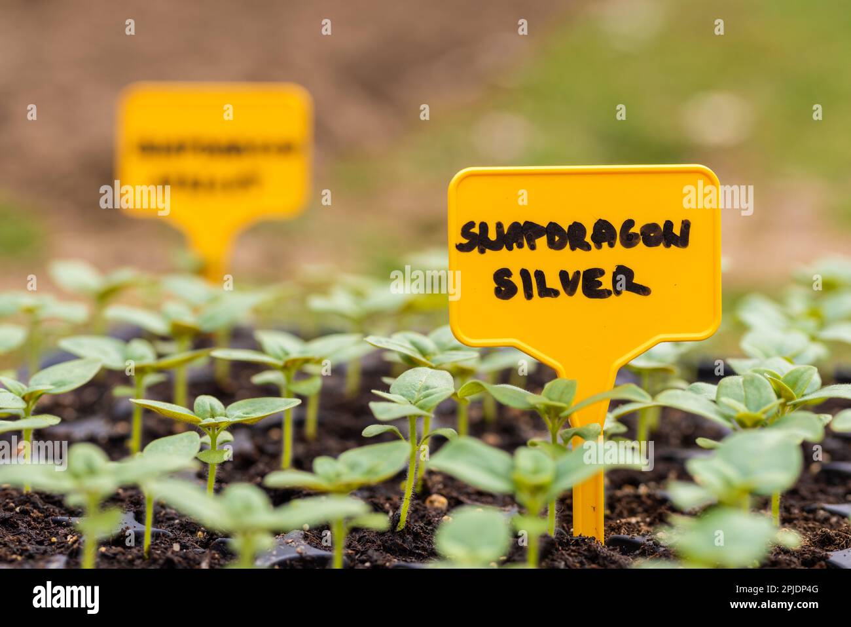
the green seedling leaf at <346, 468> camera distance ... 272 millimetres
estimated 3D distance, the seedling at <267, 519> to the yellow plastic stake at <584, 272> ... 106 millimetres
the seedling at <267, 519> depth (from camera) ... 245 millimetres
distance between the surface at <21, 500> and the green seedling leaf at <346, 468> ... 104 millimetres
the yellow plastic stake at <584, 272> camera distance ... 313 millimetres
estimated depth of the surface at <490, 204> ... 313 millimetres
depth at the surface at <643, 288> ... 313 millimetres
the surface at <675, 194> distance from lens ... 313 millimetres
